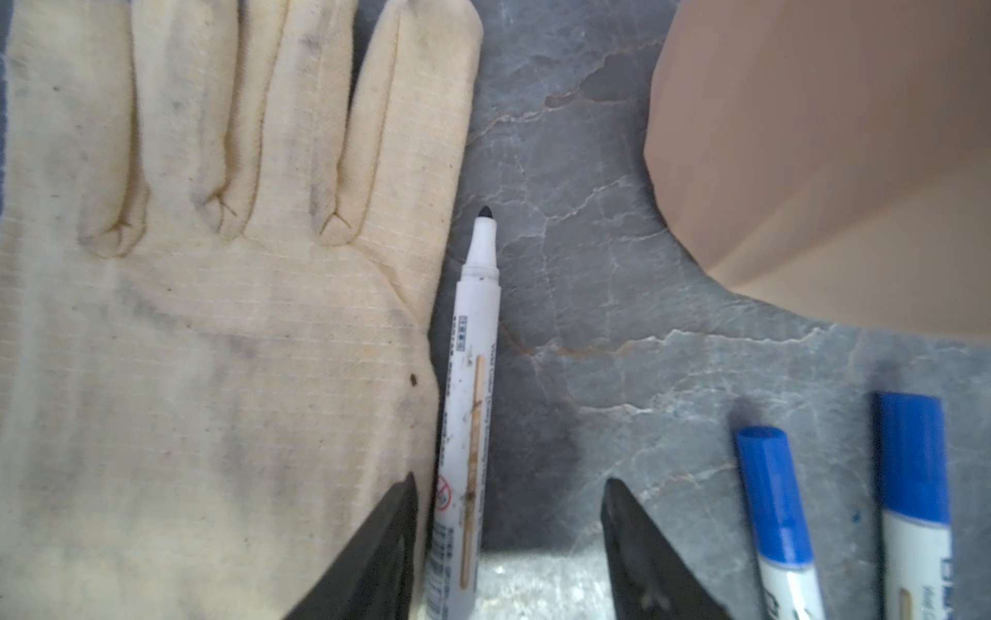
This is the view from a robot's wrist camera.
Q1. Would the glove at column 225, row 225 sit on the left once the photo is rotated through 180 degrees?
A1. no

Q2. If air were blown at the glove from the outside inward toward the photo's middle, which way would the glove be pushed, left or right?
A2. right

